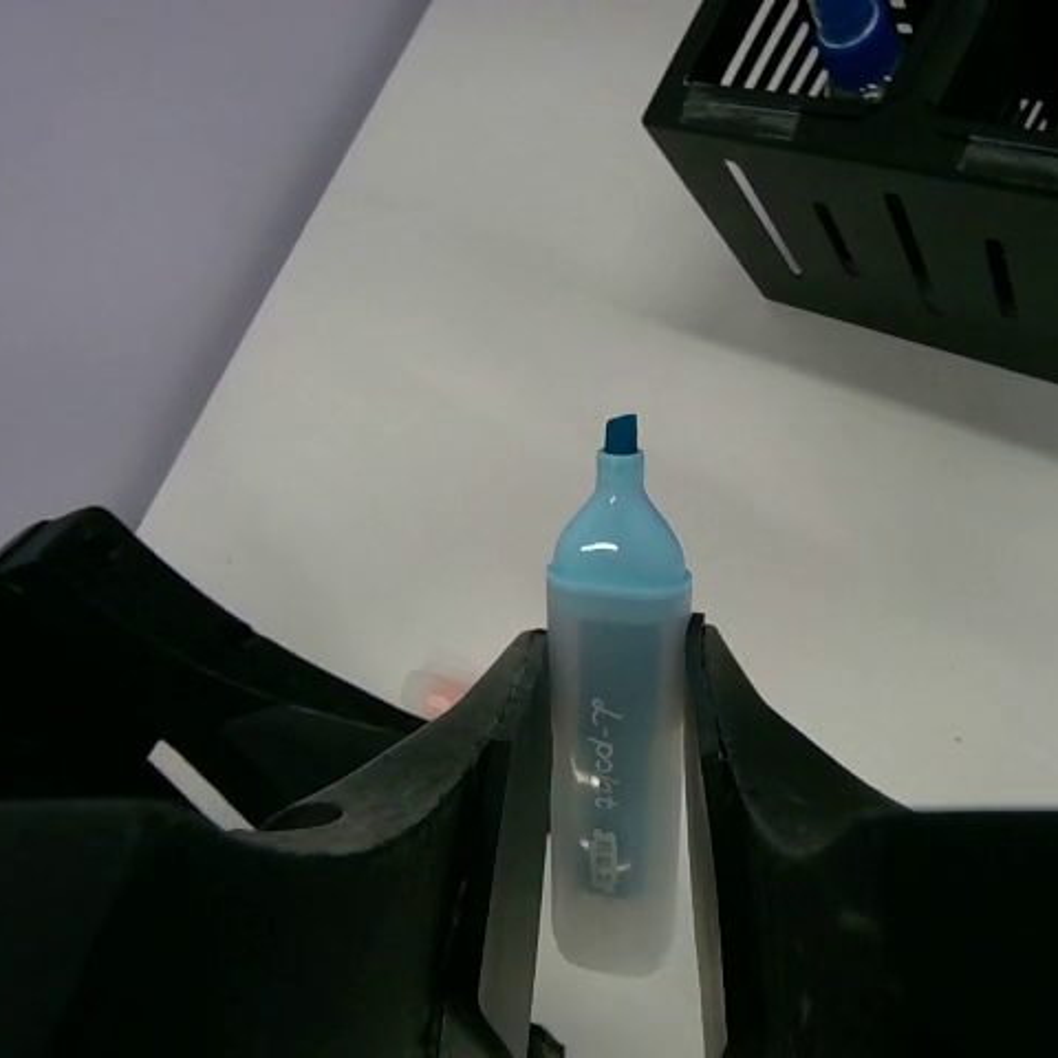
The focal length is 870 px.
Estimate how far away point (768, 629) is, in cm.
36.5
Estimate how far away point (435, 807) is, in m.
0.076
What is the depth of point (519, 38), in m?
0.548
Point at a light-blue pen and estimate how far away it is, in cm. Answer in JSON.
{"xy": [616, 583], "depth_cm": 13.1}
